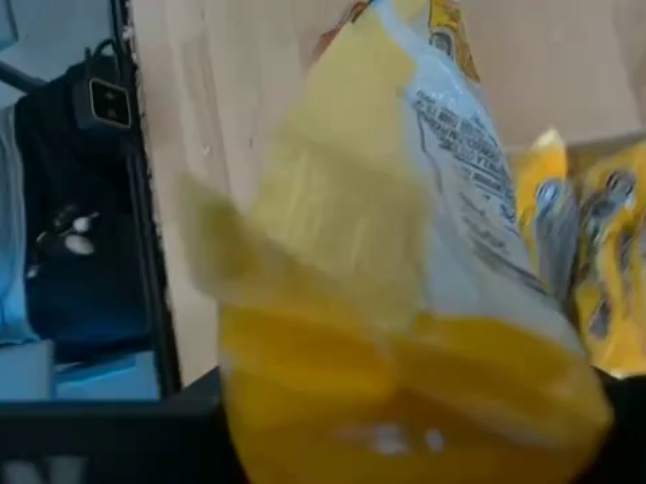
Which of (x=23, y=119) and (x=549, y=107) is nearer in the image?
(x=549, y=107)

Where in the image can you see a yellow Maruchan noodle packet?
(412, 242)

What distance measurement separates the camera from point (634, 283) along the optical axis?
21.3 centimetres

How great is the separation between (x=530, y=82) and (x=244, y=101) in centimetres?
25.0

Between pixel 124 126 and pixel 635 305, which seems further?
pixel 124 126

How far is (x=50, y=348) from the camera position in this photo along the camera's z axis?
2.214 feet

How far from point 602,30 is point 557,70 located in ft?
0.12

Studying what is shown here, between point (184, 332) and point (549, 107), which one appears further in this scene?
point (184, 332)

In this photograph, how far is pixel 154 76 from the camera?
47.1 centimetres

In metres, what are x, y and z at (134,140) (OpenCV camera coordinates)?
(-0.199, -0.107, 0.467)

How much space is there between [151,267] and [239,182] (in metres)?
0.14

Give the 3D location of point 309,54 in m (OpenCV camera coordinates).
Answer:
(-0.012, -0.169, 0.396)

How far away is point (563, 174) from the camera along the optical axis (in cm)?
22.8

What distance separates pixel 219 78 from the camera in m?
0.44

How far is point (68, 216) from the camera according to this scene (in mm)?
647

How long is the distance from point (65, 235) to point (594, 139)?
2.193ft

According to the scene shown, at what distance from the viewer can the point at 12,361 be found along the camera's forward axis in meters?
0.68

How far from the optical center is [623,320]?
214 mm
